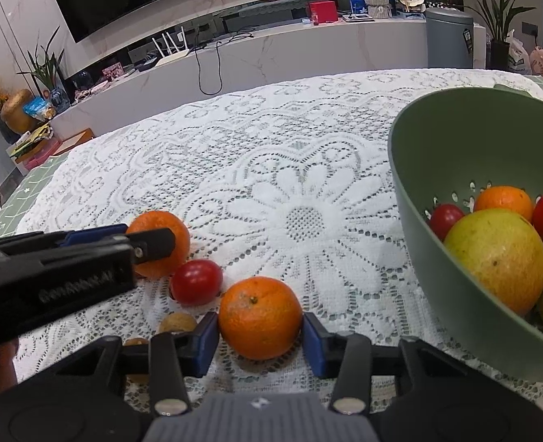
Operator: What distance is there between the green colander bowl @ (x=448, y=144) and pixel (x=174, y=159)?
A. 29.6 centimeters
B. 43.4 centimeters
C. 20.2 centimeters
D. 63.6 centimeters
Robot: A
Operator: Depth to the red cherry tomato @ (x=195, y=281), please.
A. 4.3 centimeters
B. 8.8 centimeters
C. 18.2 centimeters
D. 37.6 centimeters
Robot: C
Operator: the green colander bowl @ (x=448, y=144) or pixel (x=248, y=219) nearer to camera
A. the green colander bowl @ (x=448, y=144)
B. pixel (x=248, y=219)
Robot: A
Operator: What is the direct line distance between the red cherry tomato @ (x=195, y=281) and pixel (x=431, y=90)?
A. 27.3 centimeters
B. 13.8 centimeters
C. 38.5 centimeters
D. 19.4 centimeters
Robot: C
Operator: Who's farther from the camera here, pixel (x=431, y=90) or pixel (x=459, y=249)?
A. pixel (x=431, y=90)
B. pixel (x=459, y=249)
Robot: A
